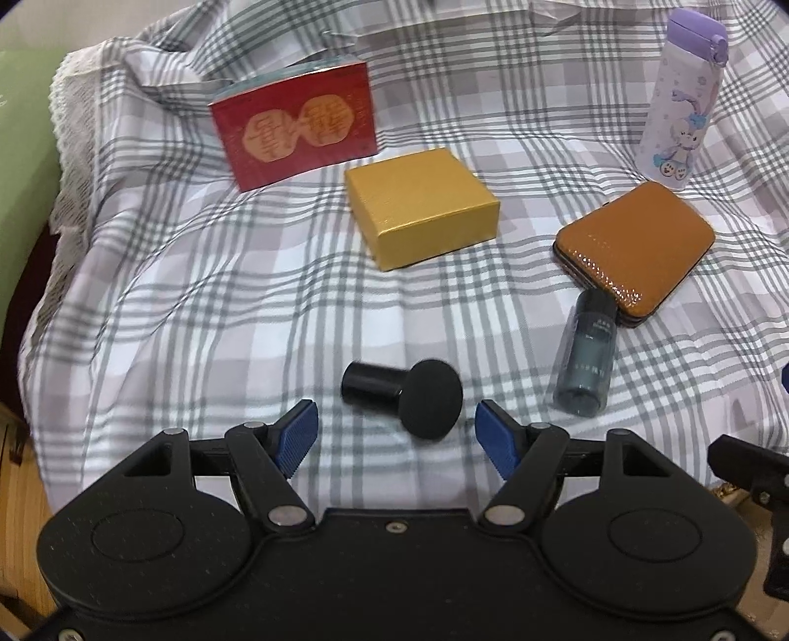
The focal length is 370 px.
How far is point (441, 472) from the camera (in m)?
0.16
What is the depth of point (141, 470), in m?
0.07
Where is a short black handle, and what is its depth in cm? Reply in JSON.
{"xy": [407, 397], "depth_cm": 16.0}
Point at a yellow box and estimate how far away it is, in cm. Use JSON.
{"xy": [422, 207], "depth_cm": 22.6}
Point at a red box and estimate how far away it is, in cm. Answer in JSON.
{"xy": [296, 136], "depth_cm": 28.6}
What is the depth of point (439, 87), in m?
0.32
